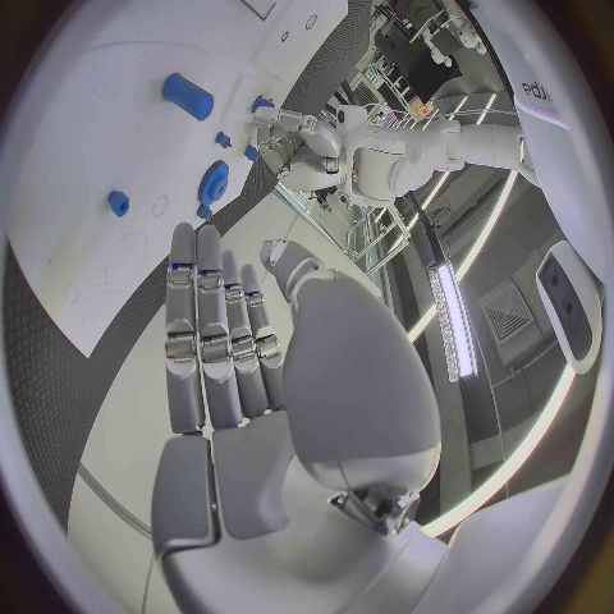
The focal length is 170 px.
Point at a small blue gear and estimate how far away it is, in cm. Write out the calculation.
Position in the image: (214, 182)
Edge pixels: (203, 205), (224, 162)
Apparent span = √((224 − 203)² + (205 − 162)²) = 48 px
Real span ≈ 6.1 cm
Depth = focal length × real span ÷ apparent span = 170 × 6.1 ÷ 48 = 21.6 cm
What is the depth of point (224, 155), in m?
0.209
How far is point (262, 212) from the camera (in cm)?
133.2
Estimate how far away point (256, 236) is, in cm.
131.3
